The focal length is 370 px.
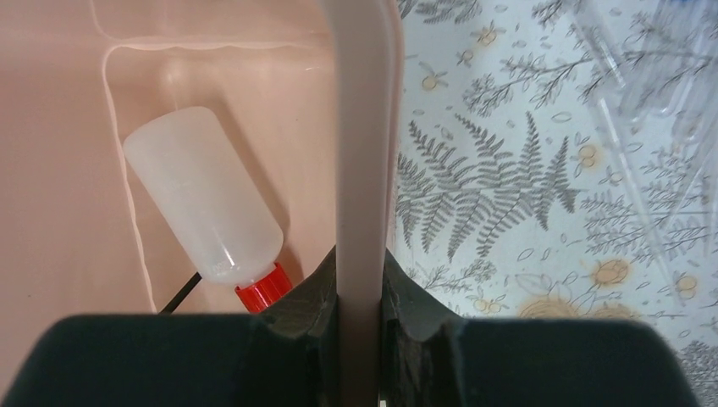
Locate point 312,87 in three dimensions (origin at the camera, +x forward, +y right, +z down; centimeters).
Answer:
(23.6, -3.2, -7.7)

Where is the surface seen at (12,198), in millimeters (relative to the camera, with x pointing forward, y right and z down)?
(183, -177, -4)

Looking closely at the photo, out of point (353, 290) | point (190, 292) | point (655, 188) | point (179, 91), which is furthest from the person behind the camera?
point (190, 292)

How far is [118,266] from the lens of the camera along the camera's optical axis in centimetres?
24.6

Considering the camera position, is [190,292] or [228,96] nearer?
[228,96]

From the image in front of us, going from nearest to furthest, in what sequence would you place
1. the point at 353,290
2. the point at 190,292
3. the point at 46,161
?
the point at 353,290 → the point at 46,161 → the point at 190,292

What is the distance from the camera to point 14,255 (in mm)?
186

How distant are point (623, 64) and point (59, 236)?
0.337 meters

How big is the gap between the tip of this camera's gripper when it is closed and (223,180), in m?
0.115

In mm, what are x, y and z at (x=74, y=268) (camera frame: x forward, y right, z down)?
(217, -173, 36)

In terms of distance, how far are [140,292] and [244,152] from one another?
128mm

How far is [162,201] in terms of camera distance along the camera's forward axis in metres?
0.220

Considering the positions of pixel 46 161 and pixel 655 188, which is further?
pixel 655 188

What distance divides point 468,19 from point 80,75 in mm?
227

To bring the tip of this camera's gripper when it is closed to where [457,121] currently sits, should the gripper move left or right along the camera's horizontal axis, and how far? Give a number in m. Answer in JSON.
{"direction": "right", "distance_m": 0.062}

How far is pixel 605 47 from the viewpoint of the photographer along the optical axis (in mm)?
207

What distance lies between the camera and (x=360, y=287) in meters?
0.091

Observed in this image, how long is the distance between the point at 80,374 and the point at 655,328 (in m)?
0.317

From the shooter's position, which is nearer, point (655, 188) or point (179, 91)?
point (655, 188)

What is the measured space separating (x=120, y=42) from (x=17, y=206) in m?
0.103

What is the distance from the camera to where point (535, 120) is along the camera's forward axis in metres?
0.225

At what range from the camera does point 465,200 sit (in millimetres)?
248

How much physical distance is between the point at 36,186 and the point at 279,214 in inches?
5.35

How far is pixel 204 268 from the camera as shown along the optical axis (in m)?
0.224

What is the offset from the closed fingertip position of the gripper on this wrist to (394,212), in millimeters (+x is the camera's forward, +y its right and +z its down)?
(111, 24, -15)

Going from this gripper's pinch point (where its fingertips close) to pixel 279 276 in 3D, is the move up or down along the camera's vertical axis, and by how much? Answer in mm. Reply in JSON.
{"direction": "down", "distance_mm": 28}

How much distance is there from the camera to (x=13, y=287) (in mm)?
187
